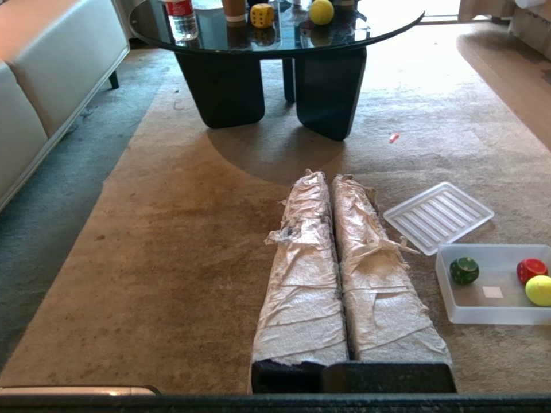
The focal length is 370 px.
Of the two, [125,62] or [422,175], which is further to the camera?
[125,62]

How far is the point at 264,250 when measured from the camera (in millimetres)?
1015

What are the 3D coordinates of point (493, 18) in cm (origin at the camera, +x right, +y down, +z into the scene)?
(137.1, -118.3, 224.4)

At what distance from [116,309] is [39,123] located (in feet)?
2.065

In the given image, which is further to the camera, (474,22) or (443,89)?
(474,22)

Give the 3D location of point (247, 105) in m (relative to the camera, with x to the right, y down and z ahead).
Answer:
(-0.105, -0.386, 1.441)

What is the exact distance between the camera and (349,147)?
1.337 meters

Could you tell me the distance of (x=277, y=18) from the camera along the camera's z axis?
1.076 meters

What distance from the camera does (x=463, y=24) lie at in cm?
219.6

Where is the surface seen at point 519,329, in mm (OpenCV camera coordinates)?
(543, 274, 784)

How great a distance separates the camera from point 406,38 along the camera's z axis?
208.2 cm

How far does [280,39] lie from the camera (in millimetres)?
950

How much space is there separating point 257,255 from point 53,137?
768 millimetres

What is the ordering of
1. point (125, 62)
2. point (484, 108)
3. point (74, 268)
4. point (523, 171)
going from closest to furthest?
1. point (74, 268)
2. point (523, 171)
3. point (484, 108)
4. point (125, 62)

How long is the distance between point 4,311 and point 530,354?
1217mm

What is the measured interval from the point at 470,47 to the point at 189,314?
6.548 ft

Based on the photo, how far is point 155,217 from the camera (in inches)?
45.06

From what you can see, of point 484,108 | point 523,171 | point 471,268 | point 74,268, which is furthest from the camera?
point 484,108

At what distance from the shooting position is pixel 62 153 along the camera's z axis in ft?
4.736

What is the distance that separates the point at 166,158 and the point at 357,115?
0.765m

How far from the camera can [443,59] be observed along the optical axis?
1.859m

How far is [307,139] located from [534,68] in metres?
1.280
